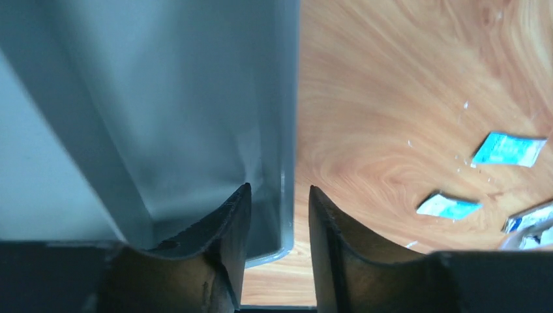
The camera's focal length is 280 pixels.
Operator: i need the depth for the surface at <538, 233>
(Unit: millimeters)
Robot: 332
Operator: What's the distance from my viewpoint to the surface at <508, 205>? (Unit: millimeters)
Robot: 287
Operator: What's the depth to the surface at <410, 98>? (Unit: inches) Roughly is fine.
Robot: 6
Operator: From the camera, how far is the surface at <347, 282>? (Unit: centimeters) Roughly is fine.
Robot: 7
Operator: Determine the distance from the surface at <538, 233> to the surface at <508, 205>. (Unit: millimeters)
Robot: 95
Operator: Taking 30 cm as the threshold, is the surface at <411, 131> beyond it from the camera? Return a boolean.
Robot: False
